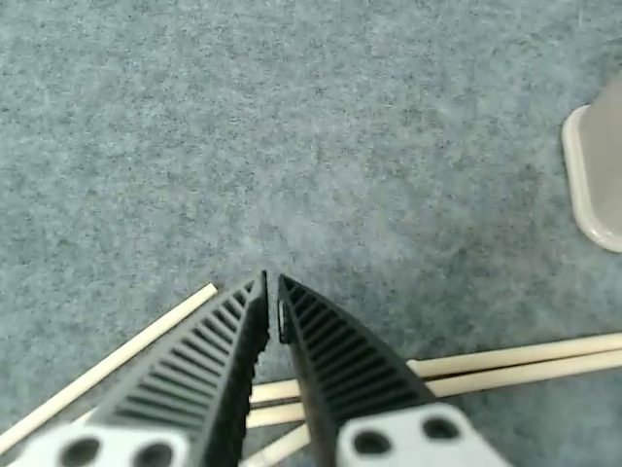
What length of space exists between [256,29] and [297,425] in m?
0.194

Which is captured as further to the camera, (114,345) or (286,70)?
(286,70)

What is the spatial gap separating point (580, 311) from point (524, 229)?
38mm

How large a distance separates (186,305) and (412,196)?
0.104m

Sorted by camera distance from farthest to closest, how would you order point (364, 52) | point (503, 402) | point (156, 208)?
point (364, 52)
point (156, 208)
point (503, 402)

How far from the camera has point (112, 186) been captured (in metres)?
0.193

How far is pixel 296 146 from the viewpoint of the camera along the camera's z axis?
20.2 cm

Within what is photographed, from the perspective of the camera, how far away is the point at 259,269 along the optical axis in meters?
0.176

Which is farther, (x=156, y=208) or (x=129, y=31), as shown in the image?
(x=129, y=31)

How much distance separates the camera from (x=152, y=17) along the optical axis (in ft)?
0.779

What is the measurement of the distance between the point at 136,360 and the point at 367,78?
16.4 cm

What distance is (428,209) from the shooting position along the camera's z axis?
18.8 centimetres

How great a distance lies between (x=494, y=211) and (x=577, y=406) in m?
0.079

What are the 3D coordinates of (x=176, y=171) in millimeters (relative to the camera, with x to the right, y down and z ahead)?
(-60, -28, 196)

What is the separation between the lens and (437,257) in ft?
0.585

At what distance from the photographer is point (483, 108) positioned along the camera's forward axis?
0.688 ft

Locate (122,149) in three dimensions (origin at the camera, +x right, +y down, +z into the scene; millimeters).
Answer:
(-86, -39, 201)

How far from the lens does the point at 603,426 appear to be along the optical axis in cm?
15.1

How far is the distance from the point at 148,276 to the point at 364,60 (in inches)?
5.81

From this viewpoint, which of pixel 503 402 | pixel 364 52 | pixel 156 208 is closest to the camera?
pixel 503 402

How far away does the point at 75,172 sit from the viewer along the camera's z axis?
19.6cm

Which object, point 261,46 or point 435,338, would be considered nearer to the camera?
point 435,338

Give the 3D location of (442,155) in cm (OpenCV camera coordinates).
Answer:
(5.9, -3.6, 19.9)
